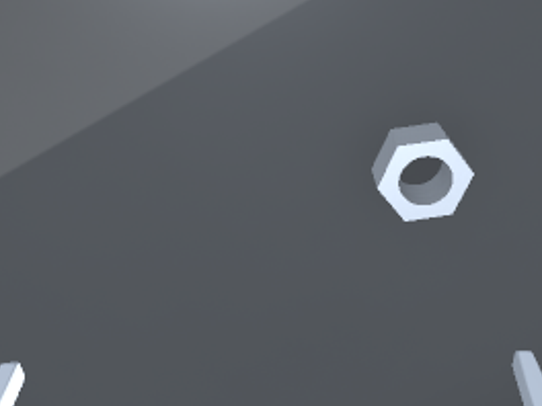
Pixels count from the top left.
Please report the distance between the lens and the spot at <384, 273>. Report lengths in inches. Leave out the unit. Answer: 6.6
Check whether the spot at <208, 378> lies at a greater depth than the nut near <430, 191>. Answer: Yes
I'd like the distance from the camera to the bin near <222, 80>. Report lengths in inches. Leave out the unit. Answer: 5.6
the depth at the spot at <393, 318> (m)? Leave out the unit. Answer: 0.174
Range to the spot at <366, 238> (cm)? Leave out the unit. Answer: 16.2
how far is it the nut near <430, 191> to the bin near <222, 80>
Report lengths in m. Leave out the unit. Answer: 0.055
